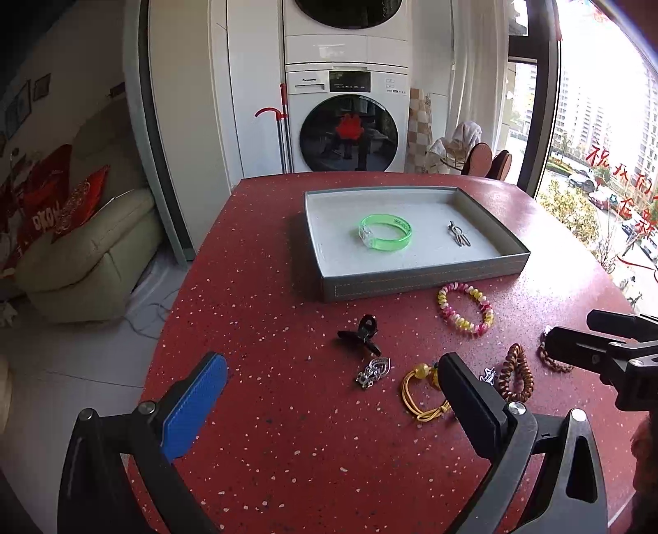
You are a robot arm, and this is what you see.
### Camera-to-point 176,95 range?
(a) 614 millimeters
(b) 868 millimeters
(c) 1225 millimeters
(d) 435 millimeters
(a)

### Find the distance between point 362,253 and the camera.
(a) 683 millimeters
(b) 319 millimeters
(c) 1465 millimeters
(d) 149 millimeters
(b)

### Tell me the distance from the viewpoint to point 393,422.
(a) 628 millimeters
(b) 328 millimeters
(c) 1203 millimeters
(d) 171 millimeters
(d)

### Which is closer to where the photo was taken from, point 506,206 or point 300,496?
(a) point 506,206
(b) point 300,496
(b)

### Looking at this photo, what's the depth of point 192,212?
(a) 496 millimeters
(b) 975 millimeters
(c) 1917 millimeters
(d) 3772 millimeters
(b)

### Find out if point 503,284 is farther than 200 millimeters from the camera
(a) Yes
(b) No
(a)

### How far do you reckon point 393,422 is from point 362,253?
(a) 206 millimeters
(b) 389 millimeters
(a)

